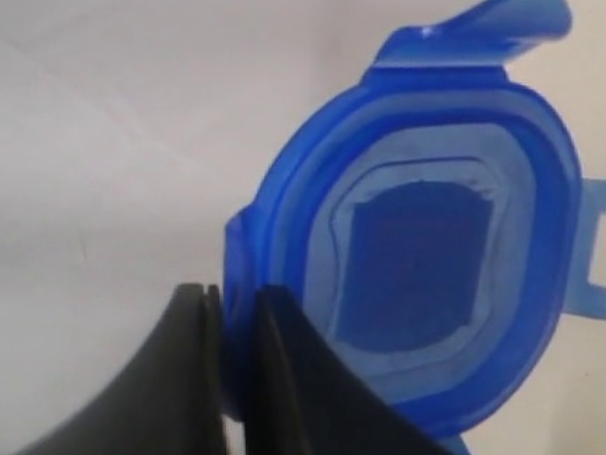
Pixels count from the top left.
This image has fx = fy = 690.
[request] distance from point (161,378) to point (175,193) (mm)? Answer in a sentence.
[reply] The direct distance between point (161,378) and point (175,193) works out to 338 mm.
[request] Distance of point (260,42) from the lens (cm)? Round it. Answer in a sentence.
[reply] The camera is separated from point (260,42) by 41 cm.
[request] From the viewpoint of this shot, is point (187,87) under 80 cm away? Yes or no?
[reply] yes
